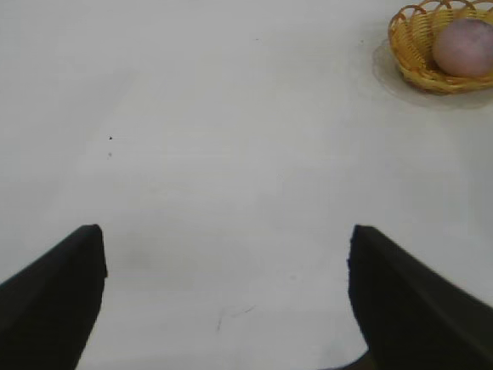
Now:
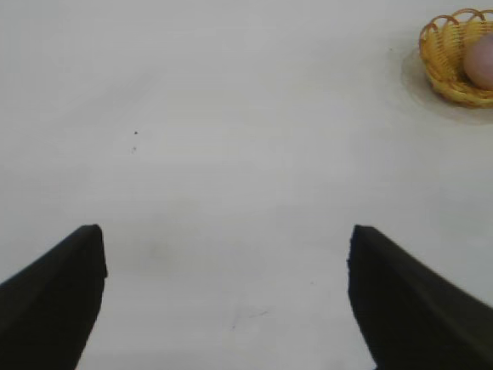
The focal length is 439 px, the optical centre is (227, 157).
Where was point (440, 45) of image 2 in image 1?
[409, 35]
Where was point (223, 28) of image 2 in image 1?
[195, 27]
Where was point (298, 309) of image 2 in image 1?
[282, 303]
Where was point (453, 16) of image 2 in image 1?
[420, 6]
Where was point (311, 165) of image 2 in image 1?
[289, 159]
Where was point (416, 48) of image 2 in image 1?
[386, 38]
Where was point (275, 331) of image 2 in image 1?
[261, 326]
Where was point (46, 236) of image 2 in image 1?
[24, 247]
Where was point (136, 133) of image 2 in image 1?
[112, 136]
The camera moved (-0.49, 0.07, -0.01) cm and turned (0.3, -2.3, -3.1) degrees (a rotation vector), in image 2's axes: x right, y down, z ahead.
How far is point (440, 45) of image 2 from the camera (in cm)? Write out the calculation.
In image 1: (409, 35)
Lens distortion: small
Corrected for the turn = (409, 35) rotated by (-0.3, 2.3, 3.1) degrees = (436, 46)
Parallax in x = 436 - 440 = -4 px, too small to triangulate
Estimated depth ≈ 47.8 cm
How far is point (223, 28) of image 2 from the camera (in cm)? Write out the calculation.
In image 1: (195, 27)
Lens distortion: small
Corrected for the turn = (195, 27) rotated by (-0.3, 2.3, 3.1) degrees = (220, 29)
Parallax in x = 220 - 223 = -3 px, too small to triangulate
Estimated depth ≈ 53.8 cm
